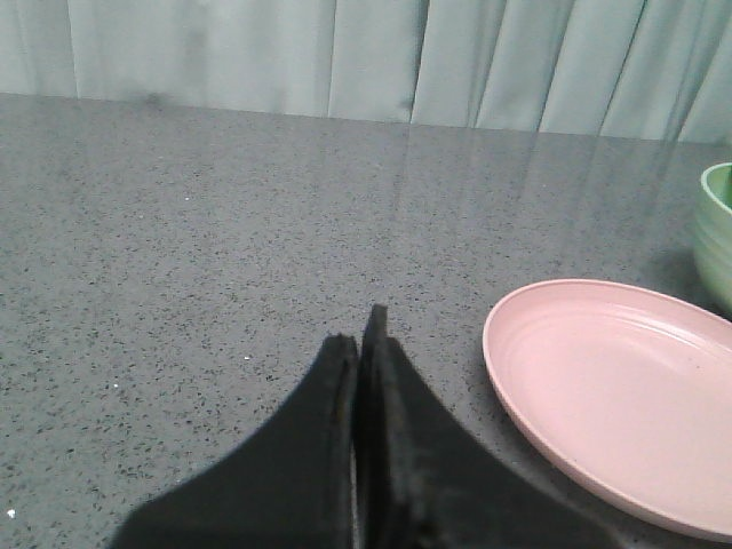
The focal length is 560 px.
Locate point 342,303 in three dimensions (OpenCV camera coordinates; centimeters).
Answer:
(-1.7, 3.9, 39.9)

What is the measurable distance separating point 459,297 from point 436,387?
0.102 meters

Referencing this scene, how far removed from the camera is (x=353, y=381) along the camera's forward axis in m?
0.110

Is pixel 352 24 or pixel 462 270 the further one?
pixel 352 24

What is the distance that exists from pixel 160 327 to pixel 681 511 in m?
0.304

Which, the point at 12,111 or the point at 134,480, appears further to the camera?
the point at 12,111

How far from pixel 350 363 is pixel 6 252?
0.399 meters

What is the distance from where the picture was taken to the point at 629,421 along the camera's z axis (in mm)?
324

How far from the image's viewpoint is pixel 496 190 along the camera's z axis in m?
0.617

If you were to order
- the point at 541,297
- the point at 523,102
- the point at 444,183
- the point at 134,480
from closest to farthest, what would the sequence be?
the point at 134,480
the point at 541,297
the point at 444,183
the point at 523,102

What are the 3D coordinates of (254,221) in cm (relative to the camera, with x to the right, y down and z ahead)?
(-9.9, -2.5, 49.5)

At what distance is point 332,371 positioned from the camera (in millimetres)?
102

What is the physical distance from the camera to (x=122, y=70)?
71.7cm

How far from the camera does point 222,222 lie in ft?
1.595

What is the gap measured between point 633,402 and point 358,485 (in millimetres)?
289

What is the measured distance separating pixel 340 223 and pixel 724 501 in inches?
13.34

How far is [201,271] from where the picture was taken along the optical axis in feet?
1.366

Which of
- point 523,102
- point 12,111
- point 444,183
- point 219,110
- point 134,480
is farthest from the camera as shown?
point 523,102

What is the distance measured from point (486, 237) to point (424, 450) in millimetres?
454

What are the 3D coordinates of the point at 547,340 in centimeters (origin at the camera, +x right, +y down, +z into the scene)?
(12.2, 6.2, 38.1)

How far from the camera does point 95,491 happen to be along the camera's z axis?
25.4cm

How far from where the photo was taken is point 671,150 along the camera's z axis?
0.811 meters
